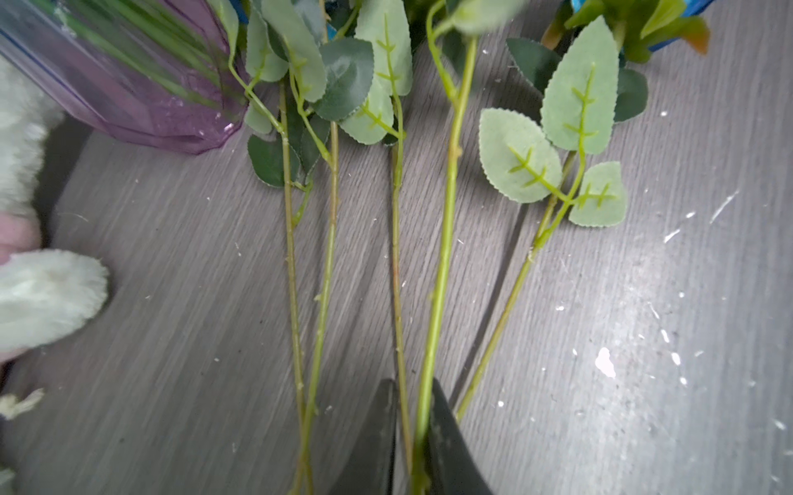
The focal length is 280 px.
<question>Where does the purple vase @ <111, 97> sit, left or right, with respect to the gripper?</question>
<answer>Left.</answer>
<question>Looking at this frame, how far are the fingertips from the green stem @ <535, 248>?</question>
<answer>~0.090 m.</answer>
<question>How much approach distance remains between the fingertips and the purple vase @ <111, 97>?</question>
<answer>~0.082 m.</answer>
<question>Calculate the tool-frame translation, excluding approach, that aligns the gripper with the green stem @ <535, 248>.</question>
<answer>0.065 m right, then 0.022 m up.</answer>
